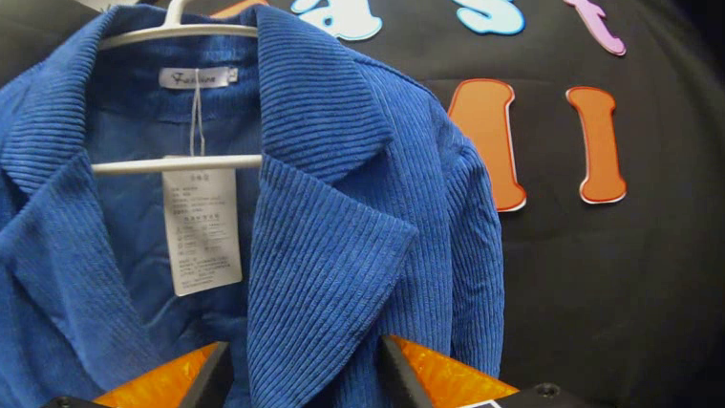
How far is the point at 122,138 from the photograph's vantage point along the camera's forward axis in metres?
0.14

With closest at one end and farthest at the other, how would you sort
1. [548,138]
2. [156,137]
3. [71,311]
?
[71,311]
[156,137]
[548,138]

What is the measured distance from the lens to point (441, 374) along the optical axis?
10.1cm

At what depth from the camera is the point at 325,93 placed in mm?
137

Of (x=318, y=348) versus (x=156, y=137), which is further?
(x=156, y=137)

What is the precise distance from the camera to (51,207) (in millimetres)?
81

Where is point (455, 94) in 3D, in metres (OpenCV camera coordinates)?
(0.208, -0.261, 0.594)

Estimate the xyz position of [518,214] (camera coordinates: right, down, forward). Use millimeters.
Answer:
(331, 22, 584)

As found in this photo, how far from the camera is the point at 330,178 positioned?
0.13 m

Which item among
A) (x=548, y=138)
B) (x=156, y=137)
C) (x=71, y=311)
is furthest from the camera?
(x=548, y=138)

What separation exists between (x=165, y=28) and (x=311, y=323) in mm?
211

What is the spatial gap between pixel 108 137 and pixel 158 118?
0.120 ft

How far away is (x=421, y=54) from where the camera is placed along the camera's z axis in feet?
1.98

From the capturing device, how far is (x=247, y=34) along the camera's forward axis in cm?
15.5

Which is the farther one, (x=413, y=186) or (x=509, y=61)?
(x=509, y=61)

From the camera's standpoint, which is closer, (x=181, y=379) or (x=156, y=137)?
(x=181, y=379)

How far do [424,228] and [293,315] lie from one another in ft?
0.26

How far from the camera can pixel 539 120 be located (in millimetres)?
568

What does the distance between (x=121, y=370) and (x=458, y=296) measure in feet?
0.69

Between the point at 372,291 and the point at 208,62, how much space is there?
0.605 ft

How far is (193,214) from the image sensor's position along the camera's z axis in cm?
16.0

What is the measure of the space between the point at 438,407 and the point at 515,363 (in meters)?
0.71

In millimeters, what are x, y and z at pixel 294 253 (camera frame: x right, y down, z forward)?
(-28, 24, 125)
